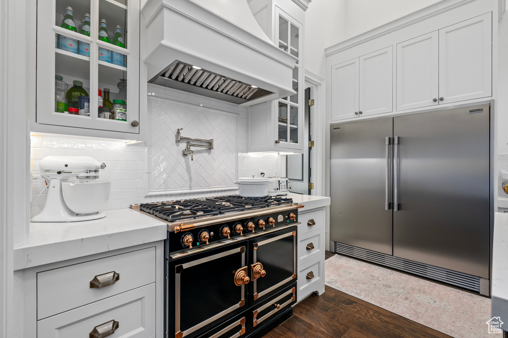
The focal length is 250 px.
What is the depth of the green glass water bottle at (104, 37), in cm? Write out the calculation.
Endpoints: (104, 19), (104, 61)
Physical size ≈ 24.2 cm
Size in the image = 61 - 19 = 42 px
Distance = focal length · physical size / size in the image = 250 · 24.2 / 42 = 144.0 cm
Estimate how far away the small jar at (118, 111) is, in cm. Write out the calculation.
Endpoints: (118, 99), (118, 120)
Physical size ≈ 12.4 cm
Size in the image = 120 - 99 = 21 px
Distance = focal length · physical size / size in the image = 250 · 12.4 / 21 = 147.6 cm
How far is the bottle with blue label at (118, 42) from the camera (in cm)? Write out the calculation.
Endpoints: (118, 25), (118, 65)
Physical size ≈ 24.0 cm
Size in the image = 65 - 25 = 40 px
Distance = focal length · physical size / size in the image = 250 · 24.0 / 40 = 150.0 cm
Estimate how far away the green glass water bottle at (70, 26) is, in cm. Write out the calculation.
Endpoints: (68, 6), (68, 51)
Physical size ≈ 24.2 cm
Size in the image = 51 - 6 = 45 px
Distance = focal length · physical size / size in the image = 250 · 24.2 / 45 = 134.4 cm
